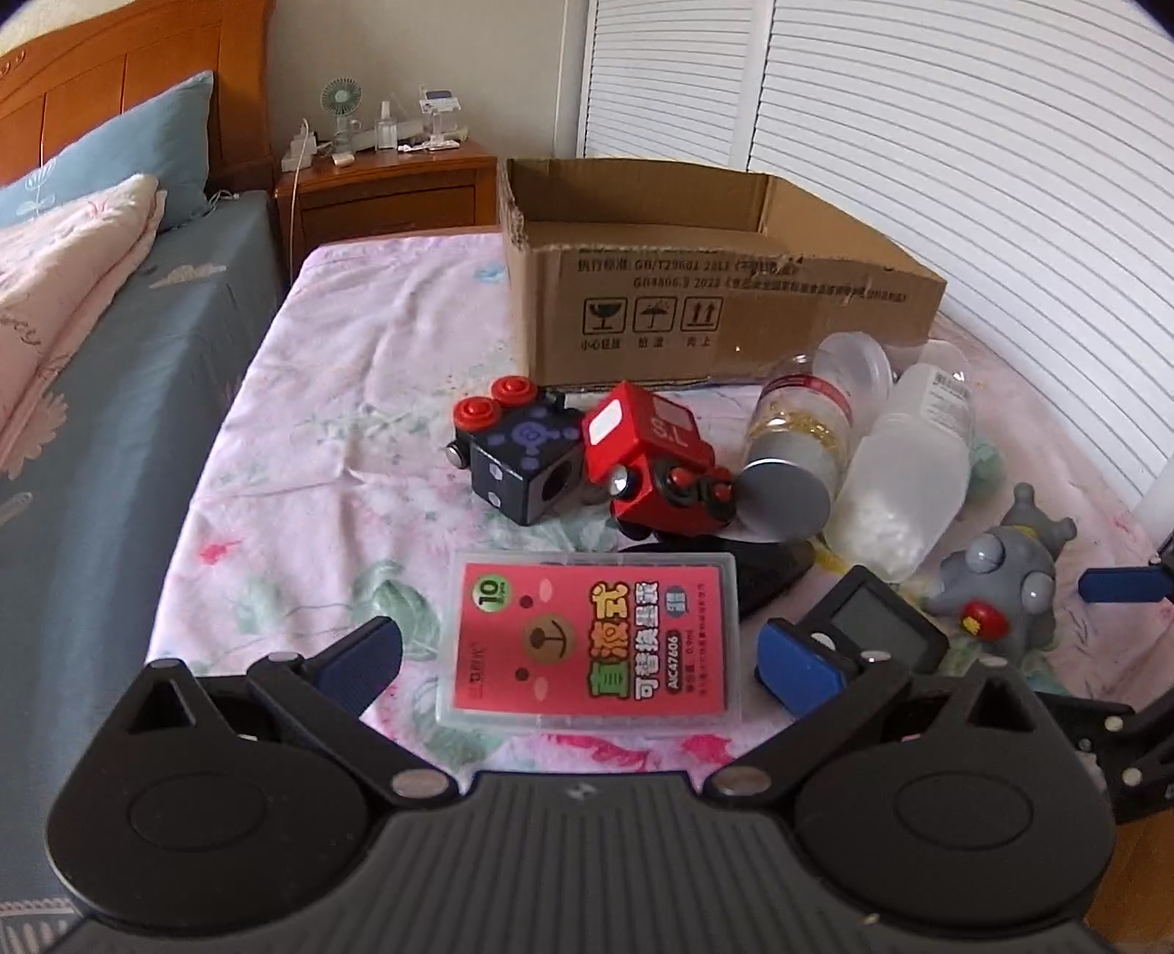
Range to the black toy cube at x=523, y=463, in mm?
192

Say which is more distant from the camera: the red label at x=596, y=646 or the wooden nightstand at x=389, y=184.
wooden nightstand

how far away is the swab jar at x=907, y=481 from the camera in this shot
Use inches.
6.7

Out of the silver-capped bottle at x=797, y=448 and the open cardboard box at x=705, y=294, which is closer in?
silver-capped bottle

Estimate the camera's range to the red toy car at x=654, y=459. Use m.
0.180

